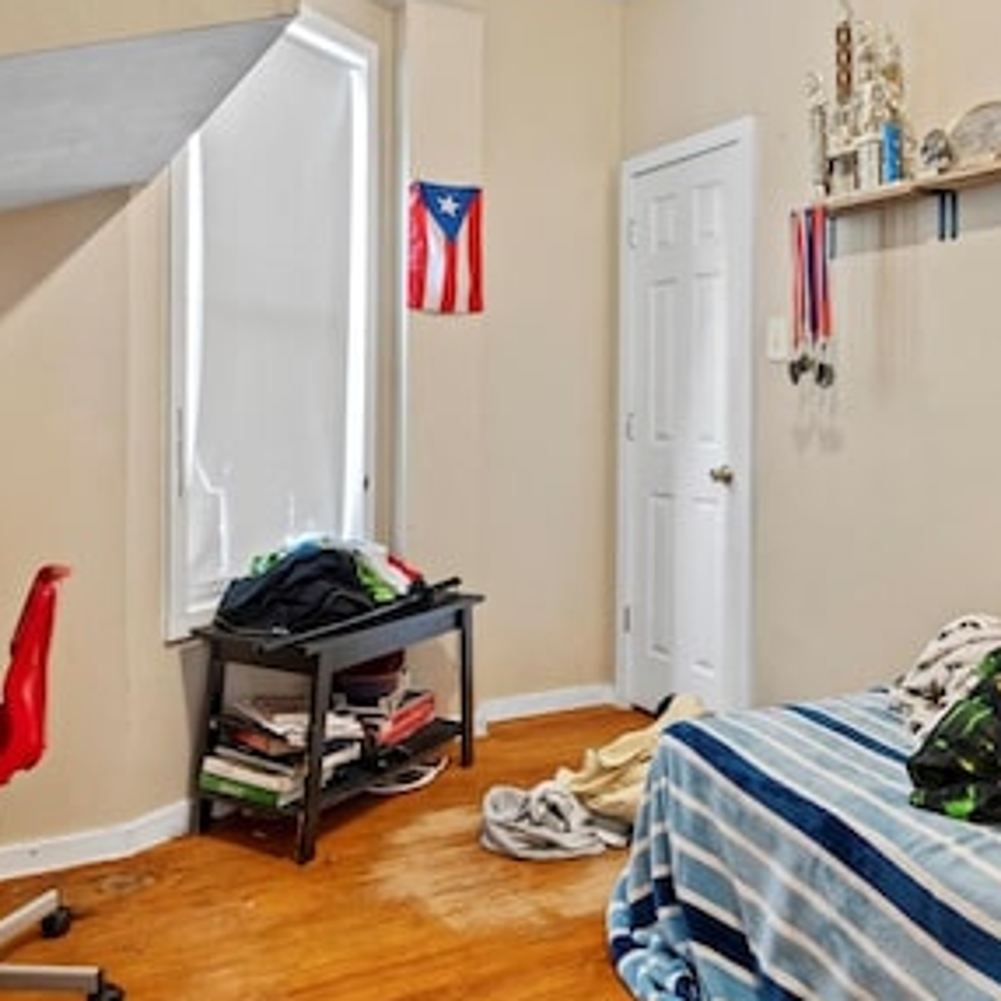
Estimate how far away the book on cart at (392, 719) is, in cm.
310.5
